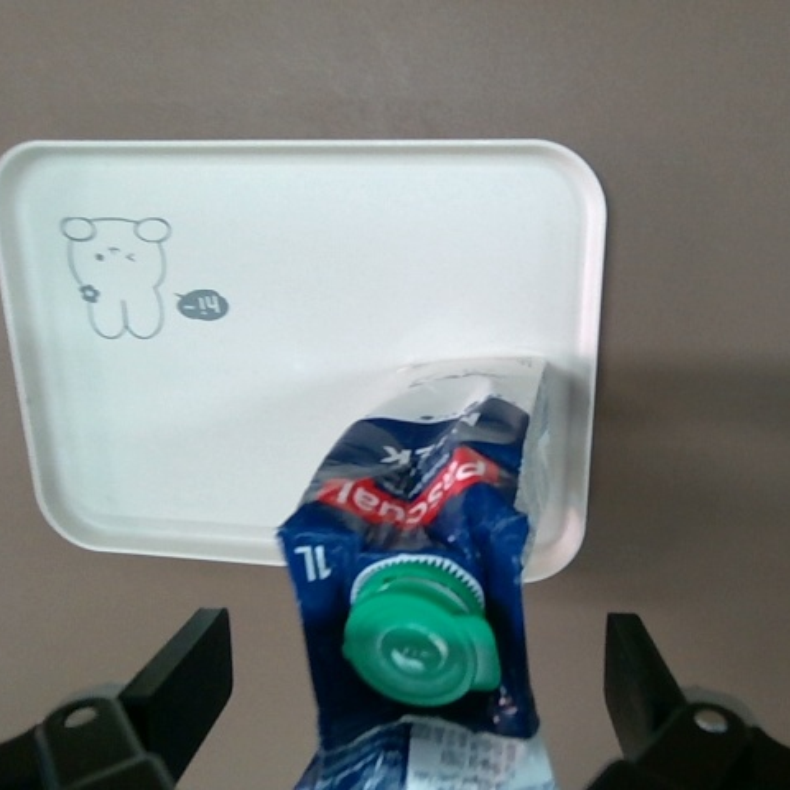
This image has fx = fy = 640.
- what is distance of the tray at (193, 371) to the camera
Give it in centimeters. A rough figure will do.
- About 34 cm.
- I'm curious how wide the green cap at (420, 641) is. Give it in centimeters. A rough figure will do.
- About 3 cm.
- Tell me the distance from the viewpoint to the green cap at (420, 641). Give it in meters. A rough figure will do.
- About 0.14 m.
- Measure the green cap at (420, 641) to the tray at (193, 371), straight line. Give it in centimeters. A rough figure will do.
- About 26 cm.
